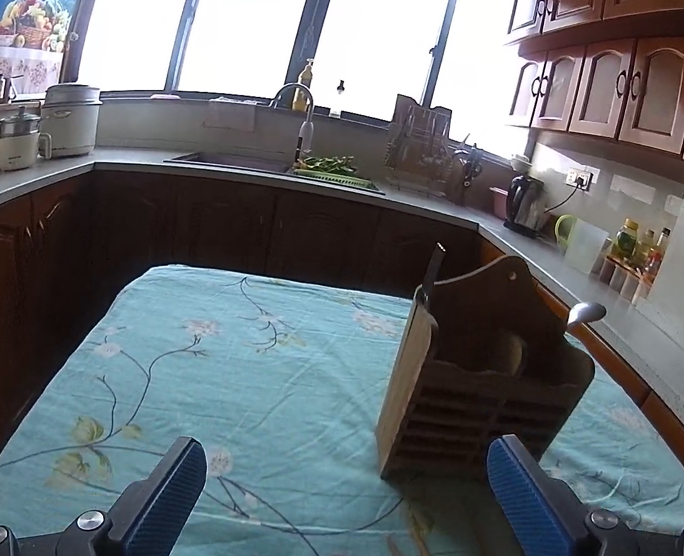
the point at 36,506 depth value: 7 inches
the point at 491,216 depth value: 63 inches
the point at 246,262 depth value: 53 inches
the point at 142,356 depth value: 14 inches
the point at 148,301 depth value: 18 inches
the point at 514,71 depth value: 67 inches
